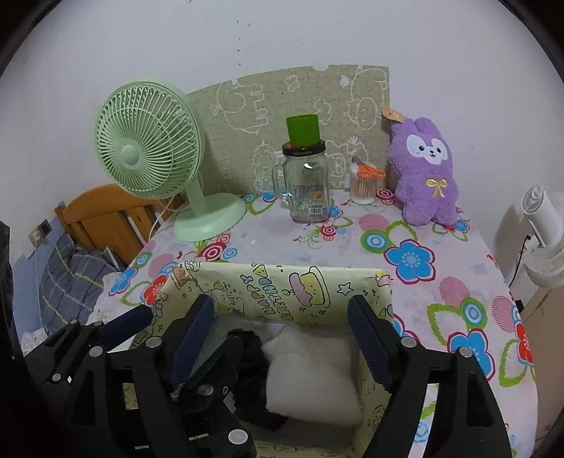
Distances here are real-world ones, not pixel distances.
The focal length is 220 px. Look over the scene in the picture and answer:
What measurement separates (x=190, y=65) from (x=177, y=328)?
1.720 ft

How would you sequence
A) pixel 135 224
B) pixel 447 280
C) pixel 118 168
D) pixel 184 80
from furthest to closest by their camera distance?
pixel 135 224 → pixel 184 80 → pixel 118 168 → pixel 447 280

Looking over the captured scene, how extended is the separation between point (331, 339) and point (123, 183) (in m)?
0.40

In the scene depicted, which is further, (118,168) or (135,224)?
(135,224)

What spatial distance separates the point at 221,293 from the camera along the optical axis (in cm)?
21.2

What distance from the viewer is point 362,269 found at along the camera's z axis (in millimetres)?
161

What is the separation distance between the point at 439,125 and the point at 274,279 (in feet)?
1.56

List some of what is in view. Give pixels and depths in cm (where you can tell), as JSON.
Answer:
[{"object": "purple plush rabbit", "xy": [427, 173], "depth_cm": 29.9}, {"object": "white soft pillow", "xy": [310, 373], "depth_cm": 14.3}, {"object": "yellow cartoon-print box", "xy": [282, 288], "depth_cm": 18.7}, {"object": "green desk fan", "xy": [154, 155], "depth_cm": 25.8}, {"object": "glass jar", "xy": [308, 183]}]

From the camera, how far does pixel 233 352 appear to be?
0.10 meters

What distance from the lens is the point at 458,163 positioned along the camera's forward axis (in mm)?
364

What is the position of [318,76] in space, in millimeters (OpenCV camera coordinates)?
(74, -323, 333)

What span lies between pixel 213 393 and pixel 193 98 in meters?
0.53

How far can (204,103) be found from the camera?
39.9 centimetres

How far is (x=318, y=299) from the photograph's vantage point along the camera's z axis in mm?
184

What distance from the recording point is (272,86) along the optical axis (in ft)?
1.18

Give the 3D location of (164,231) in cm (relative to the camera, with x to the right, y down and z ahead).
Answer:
(-27.2, -2.2, 46.1)

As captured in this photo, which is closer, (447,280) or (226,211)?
(447,280)

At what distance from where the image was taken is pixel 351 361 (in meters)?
0.17
